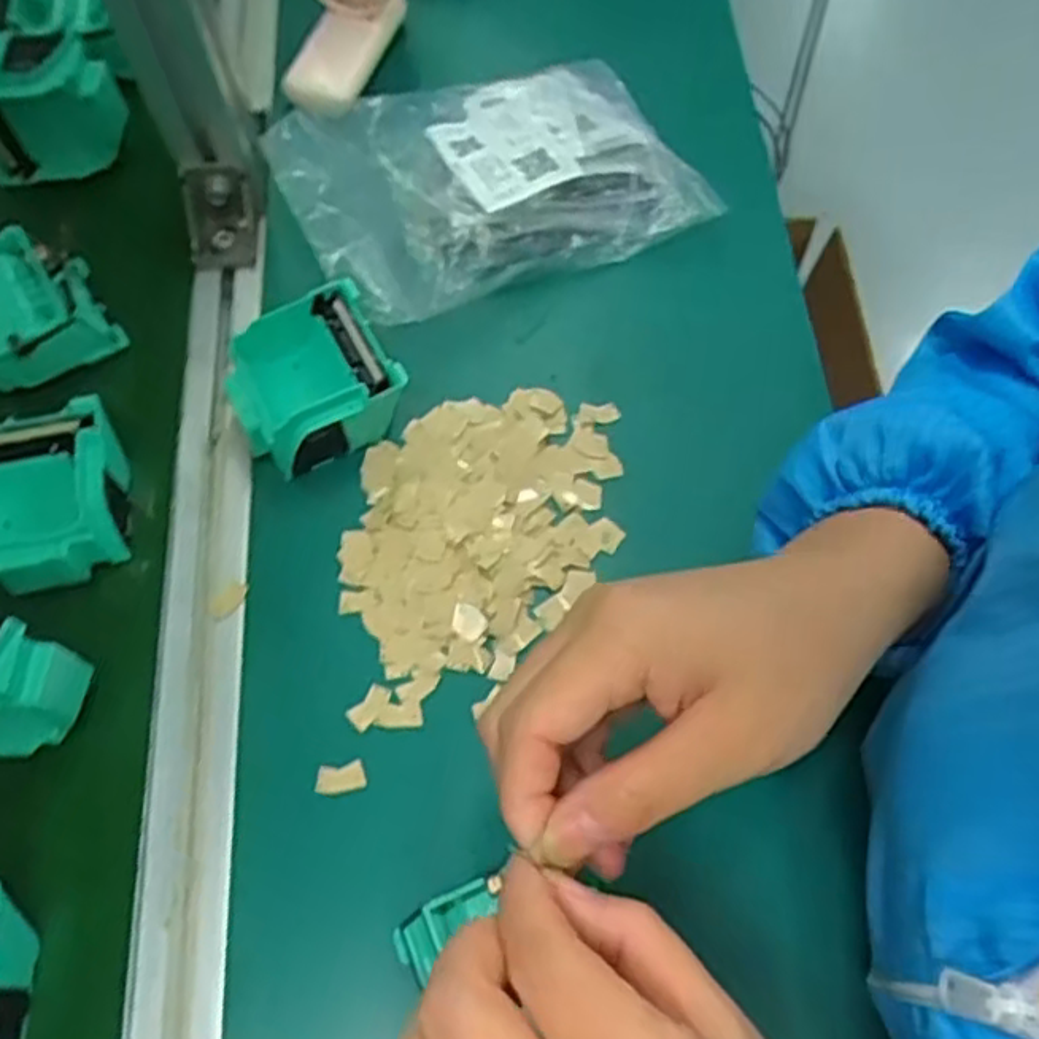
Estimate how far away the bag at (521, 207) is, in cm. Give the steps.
Endpoints: (302, 235), (655, 129)
Actual span ≈ 20.2 cm
Apparent span = sqrt((655 - 302)^2 + (235 - 129)^2) = 369 px
Focal length ≈ 930 px
Distance = focal length * actual span / apparent span = 930 * 20.2 / 369 = 50.9 cm
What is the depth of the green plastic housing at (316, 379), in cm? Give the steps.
Endpoints: (250, 449), (405, 370)
Actual span ≈ 8.6 cm
Apparent span = sqrt((405 - 250)^2 + (449 - 370)^2) = 174 px
Distance = focal length * actual span / apparent span = 930 * 8.6 / 174 = 46.0 cm
